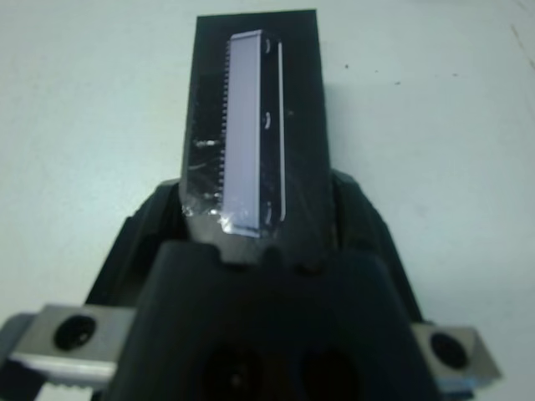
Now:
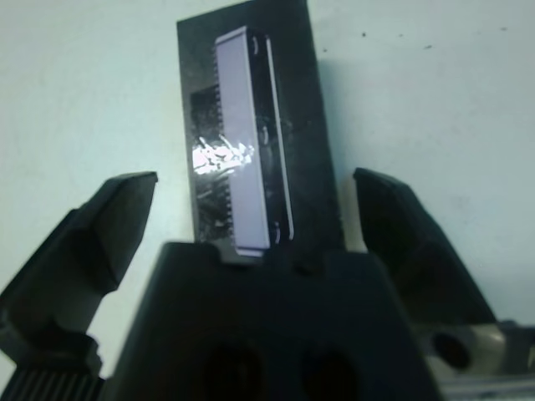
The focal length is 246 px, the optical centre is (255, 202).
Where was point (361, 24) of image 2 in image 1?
[346, 57]
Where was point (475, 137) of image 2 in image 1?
[432, 158]
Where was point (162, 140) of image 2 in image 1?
[161, 138]
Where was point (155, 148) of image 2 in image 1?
[154, 145]
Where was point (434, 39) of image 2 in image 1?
[402, 77]
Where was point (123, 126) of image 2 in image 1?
[120, 121]
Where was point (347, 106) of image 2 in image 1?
[333, 124]
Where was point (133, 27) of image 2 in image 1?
[135, 27]
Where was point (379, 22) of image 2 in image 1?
[361, 58]
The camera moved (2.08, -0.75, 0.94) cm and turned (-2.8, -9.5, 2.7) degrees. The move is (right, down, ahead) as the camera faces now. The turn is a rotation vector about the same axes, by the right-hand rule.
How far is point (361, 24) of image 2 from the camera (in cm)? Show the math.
Match in image 1: (346, 57)
Lens distortion: small
With the camera's turn undone = (346, 57) rotated by (2.8, 9.5, -2.7) degrees = (392, 22)
Disparity in x = 392 - 361 = 31 px
Pixels from centre = 392 - 255 = 137 px
Depth = (focal length · move right - pixels from centre · move ahead) / disparity = (246 · 2.08 - 137 · 0.94) / 31 = (511.68 - 128.78) / 31 = 382.9 / 31 = 12.4 cm
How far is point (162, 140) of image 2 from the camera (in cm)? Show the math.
Match in image 1: (161, 138)
Lens distortion: small
With the camera's turn undone = (161, 138) rotated by (2.8, 9.5, -2.7) degrees = (201, 132)
Disparity in x = 201 - 162 = 39 px
Pixels from centre = 201 - 255 = -54 px
Depth = (focal length · move right - pixels from centre · move ahead) / disparity = (246 · 2.08 - (-54) · 0.94) / 39 = (511.68 - (-50.76)) / 39 = 562.44 / 39 = 14.4 cm
